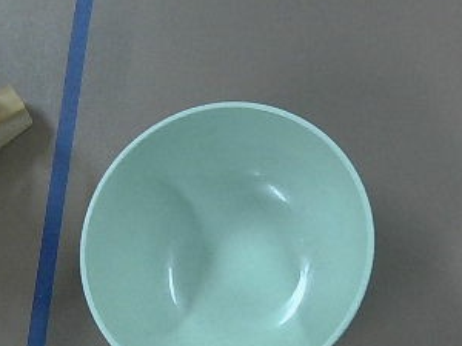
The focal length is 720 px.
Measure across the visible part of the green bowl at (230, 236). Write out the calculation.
Physical size ≈ 13.3 cm
Edges: (80, 249), (373, 249)
Apparent size = 373 − 80 = 293 px
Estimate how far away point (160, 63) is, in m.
0.404
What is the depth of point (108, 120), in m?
0.402
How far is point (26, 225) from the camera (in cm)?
39.6
